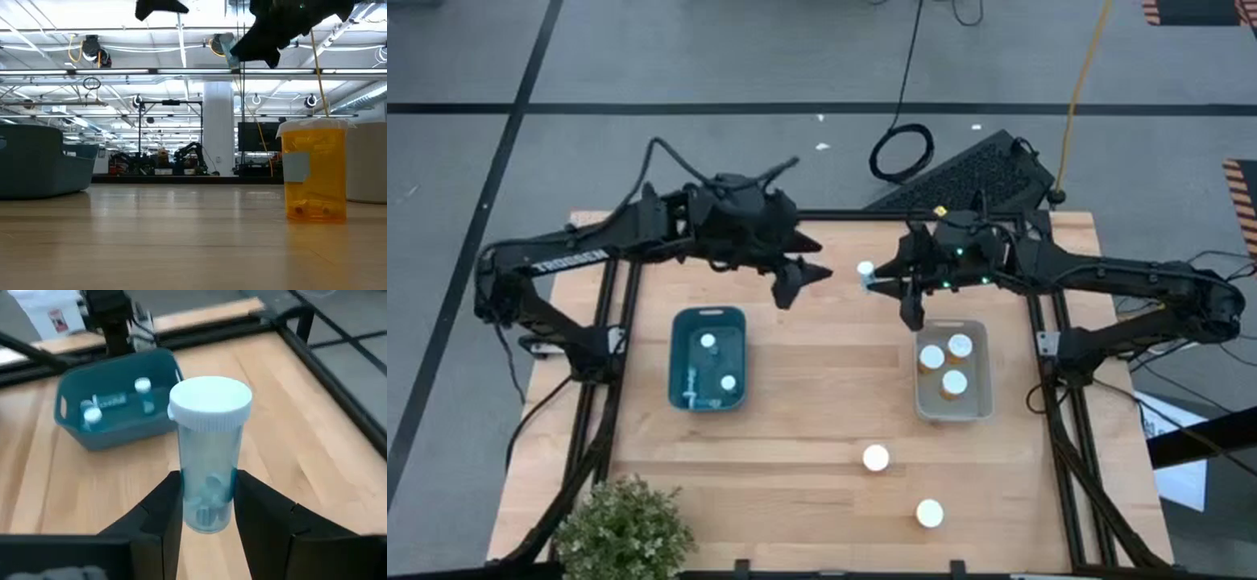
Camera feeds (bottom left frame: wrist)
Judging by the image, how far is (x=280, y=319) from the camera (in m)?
0.596

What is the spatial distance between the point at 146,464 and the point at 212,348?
331mm

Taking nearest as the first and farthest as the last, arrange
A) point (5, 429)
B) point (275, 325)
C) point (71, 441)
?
point (71, 441), point (5, 429), point (275, 325)

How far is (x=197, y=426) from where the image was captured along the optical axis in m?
0.077

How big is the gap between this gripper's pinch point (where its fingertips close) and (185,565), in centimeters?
23.7

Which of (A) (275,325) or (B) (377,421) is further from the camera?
(A) (275,325)

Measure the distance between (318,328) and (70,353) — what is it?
2.122 m

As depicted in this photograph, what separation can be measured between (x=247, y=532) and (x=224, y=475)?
20 millimetres

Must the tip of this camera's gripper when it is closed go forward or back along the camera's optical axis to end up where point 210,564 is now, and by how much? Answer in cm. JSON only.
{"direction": "forward", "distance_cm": 19.4}

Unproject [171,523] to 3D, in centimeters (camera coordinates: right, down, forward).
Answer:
(-0.6, 2.3, 6.8)

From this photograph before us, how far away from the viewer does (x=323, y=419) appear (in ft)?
1.415

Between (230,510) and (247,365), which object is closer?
(230,510)

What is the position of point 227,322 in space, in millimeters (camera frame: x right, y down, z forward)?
(79, -269, 627)

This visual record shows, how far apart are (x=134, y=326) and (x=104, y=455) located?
330mm

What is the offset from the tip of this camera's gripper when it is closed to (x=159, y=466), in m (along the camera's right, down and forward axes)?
(-0.058, 0.030, 0.289)

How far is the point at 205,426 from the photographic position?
2.99 inches

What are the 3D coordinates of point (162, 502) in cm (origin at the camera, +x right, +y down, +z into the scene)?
(-0.9, 1.9, 7.5)

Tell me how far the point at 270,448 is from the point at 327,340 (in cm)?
199.8

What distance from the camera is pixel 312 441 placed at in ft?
1.328

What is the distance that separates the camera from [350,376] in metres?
1.740

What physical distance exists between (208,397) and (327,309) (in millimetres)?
2792

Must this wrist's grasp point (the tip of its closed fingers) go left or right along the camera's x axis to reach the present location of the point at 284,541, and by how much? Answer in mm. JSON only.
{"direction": "right", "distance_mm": 16}

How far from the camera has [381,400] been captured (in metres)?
1.578

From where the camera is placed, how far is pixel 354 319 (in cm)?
220.8

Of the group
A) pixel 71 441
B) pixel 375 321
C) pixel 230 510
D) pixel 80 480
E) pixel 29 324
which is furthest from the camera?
pixel 29 324

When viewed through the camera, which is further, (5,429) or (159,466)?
(5,429)

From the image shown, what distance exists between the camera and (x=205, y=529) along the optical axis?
10.4 centimetres
